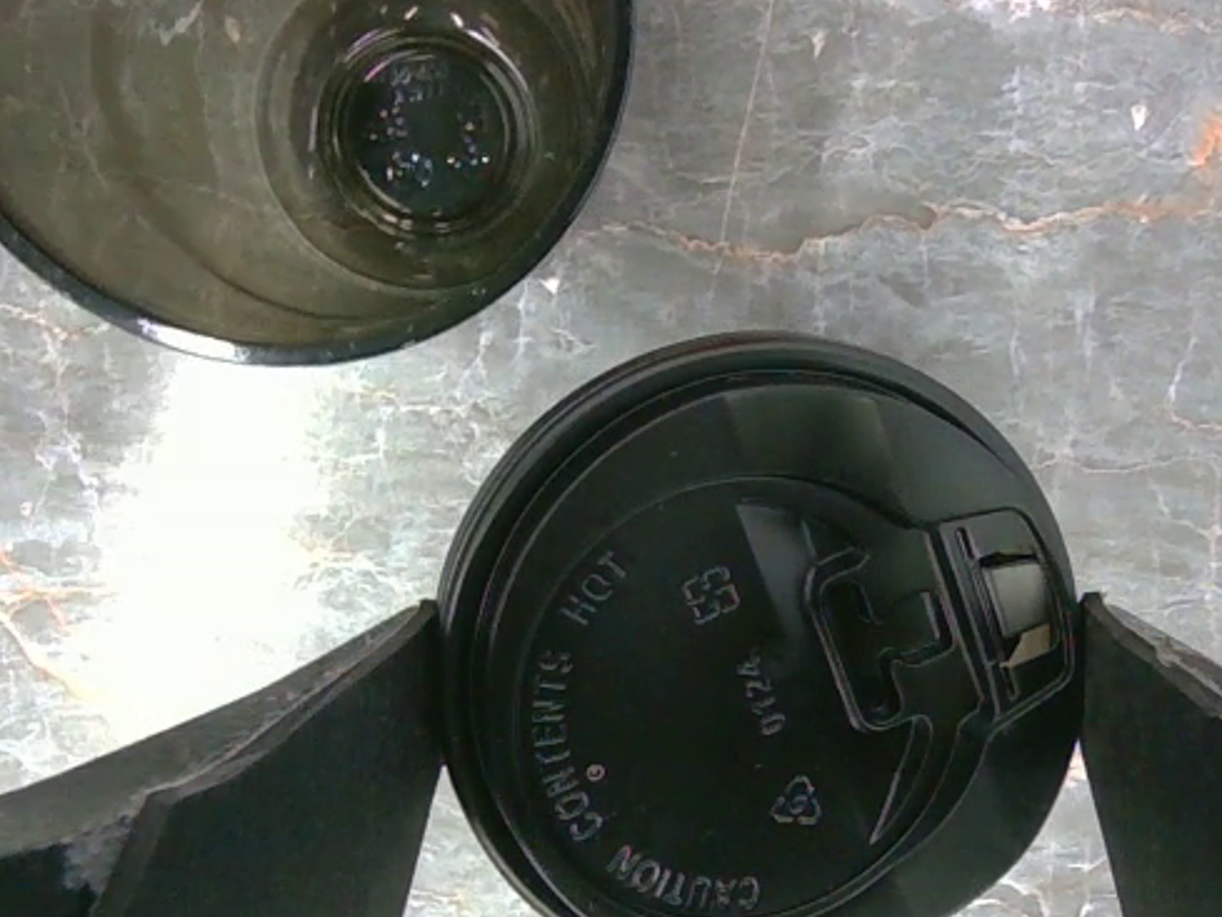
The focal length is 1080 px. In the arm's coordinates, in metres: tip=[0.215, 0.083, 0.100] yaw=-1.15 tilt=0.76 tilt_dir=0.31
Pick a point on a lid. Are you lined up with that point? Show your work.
Lid: pixel (758, 725)
Going straight down, the gripper lands at: (760, 627)
Error right in the image ~ -0.002 m
Error up in the image ~ -0.009 m
Image right, in the arm's axes = (cos(yaw), sin(yaw)) = (cos(-1.15), sin(-1.15)) = (0.408, -0.913)
Image up, in the arm's axes = (-sin(yaw), cos(yaw)) = (0.913, 0.408)
Move = error right * image right + error up * image up = -0.002 * (0.408, -0.913) + (-0.009) * (0.913, 0.408) = (-0.009, -0.002) m
Target = tip + move = (0.215, 0.083) + (-0.009, -0.002) = (0.206, 0.081) m
Length of the move = sqrt((-0.009)**2 + (-0.002)**2) = 0.009 m
Lined up (within 0.02 m)? 0.009 < 0.02, so yes
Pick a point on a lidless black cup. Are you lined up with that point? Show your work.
Lidless black cup: pixel (266, 103)
Going straight down, the gripper lands at: (760, 627)
Error right in the image ~ -0.091 m
Error up in the image ~ 0.088 m
Image right, in the arm's axes = (cos(yaw), sin(yaw)) = (cos(-1.15), sin(-1.15)) = (0.408, -0.913)
Image up, in the arm's axes = (-sin(yaw), cos(yaw)) = (0.913, 0.408)
Move = error right * image right + error up * image up = -0.091 * (0.408, -0.913) + 0.088 * (0.913, 0.408) = (0.043, 0.119) m
Target = tip + move = (0.215, 0.083) + (0.043, 0.119) = (0.258, 0.202) m
Length of the move = sqrt(0.043**2 + 0.119**2) = 0.127 m
Lined up (within 0.02 m)? 0.127 >= 0.02, so no
